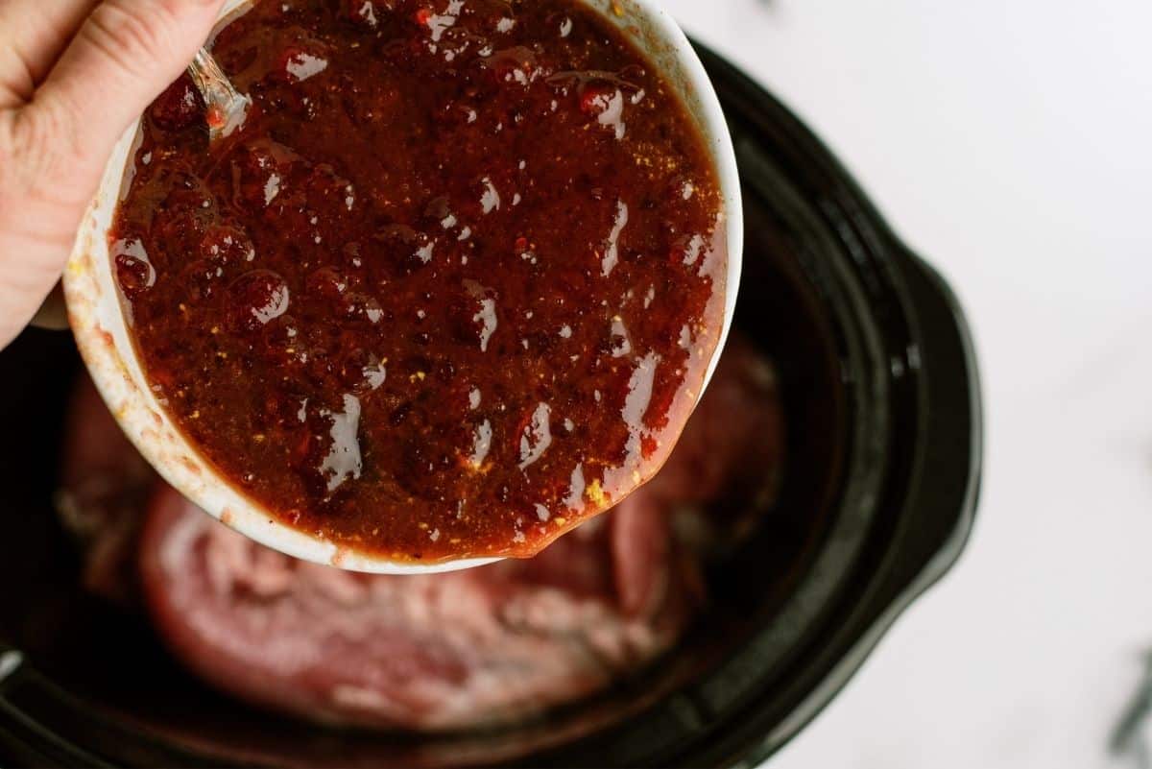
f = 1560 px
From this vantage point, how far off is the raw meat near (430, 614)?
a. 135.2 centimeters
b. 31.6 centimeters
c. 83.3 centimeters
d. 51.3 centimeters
d. 51.3 centimeters
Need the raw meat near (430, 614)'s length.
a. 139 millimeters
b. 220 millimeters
b. 220 millimeters
